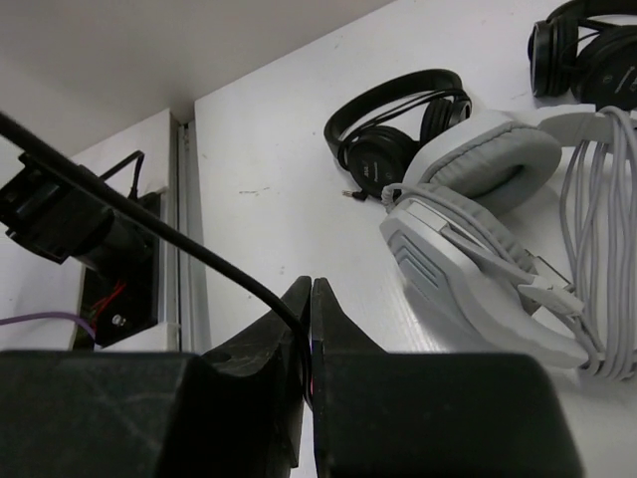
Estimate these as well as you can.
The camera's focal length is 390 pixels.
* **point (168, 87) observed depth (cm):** 60.5
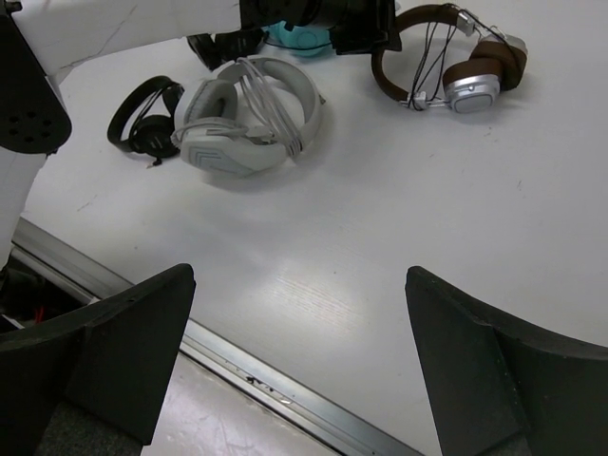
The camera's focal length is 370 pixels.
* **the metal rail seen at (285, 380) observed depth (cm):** 44.0
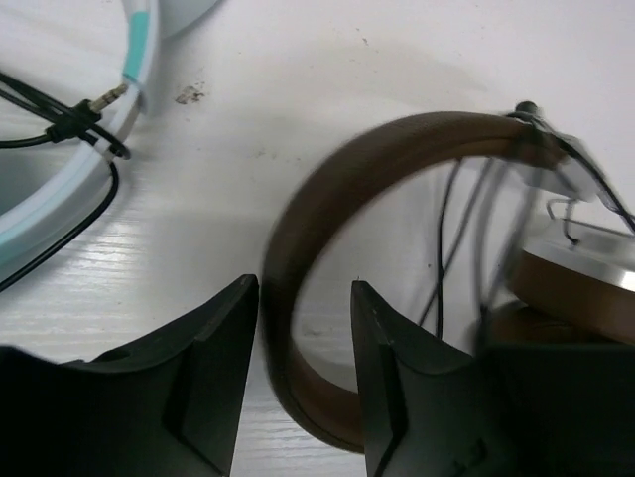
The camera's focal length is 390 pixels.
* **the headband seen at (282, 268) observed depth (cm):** 13.7
